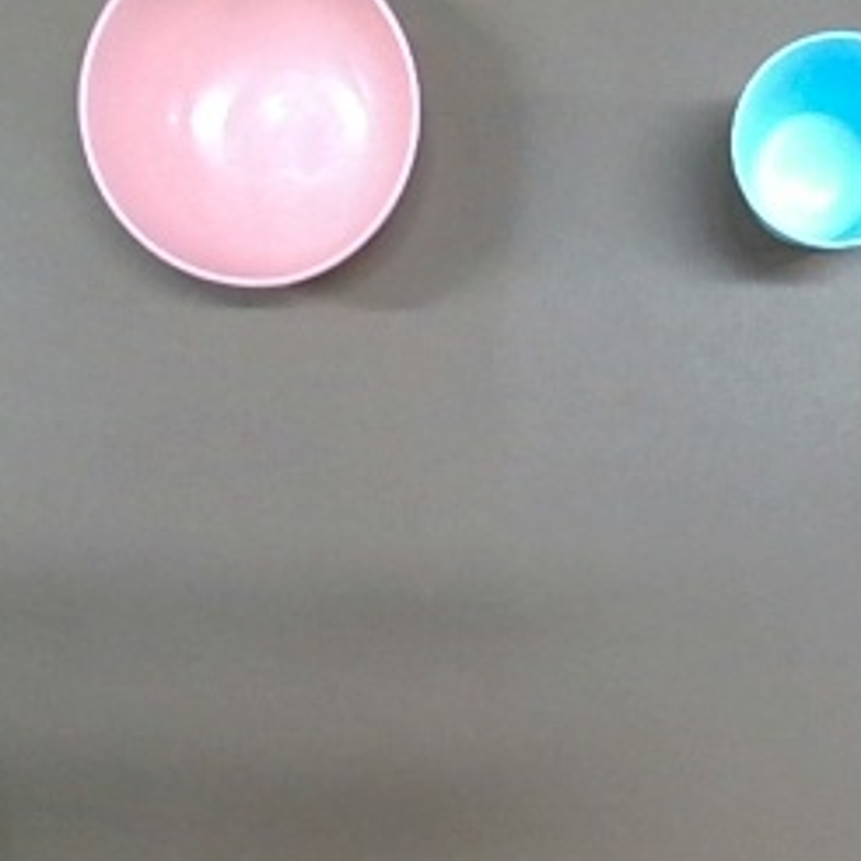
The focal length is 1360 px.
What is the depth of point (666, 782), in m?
0.61
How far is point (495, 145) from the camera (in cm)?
57.5
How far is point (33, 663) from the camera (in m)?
0.62
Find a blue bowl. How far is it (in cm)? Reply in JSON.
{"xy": [838, 124], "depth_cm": 56.6}
